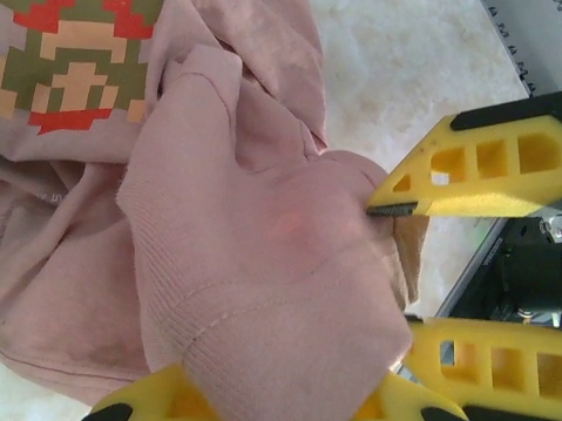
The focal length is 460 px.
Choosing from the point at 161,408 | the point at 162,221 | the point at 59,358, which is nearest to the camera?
the point at 161,408

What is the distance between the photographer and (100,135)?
216 mm

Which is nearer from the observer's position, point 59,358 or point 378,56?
point 59,358

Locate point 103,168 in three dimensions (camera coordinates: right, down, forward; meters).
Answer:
(-0.086, -0.021, 0.221)

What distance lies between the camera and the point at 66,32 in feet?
0.736

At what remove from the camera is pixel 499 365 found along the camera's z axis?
0.415 feet

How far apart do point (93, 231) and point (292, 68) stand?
0.594 feet

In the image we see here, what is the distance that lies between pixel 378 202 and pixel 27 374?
16.7 centimetres

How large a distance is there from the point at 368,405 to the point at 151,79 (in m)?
0.182

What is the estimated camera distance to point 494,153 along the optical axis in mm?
135

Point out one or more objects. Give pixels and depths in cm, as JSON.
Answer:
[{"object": "shirt", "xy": [257, 291], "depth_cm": 8.0}]

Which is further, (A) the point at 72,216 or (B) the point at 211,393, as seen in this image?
(A) the point at 72,216

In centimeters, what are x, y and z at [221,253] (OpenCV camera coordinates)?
(-1.1, 0.8, 8.6)

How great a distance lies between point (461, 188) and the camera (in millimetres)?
134

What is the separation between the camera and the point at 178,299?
7.6 cm

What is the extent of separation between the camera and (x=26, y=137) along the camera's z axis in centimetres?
20.7

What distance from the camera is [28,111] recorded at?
0.694 feet

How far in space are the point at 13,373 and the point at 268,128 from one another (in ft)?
0.550
